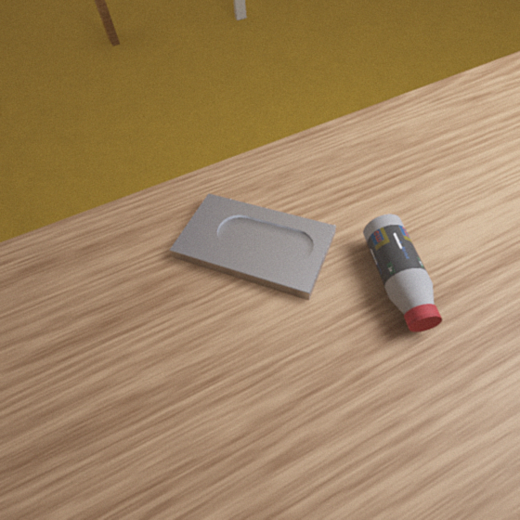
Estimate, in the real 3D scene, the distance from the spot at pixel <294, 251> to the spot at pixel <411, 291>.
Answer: 130 mm.
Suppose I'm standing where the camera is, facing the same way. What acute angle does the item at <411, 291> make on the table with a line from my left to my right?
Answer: 82°.
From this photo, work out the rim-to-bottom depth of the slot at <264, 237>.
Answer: 4 mm.
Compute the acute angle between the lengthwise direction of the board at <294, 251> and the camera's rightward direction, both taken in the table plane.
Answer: 23°.
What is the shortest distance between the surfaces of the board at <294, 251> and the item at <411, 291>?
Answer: 31 mm.
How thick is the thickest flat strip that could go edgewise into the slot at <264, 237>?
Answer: 48 mm.
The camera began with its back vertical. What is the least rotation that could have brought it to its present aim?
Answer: 53°.
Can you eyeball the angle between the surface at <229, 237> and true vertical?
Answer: 90°.
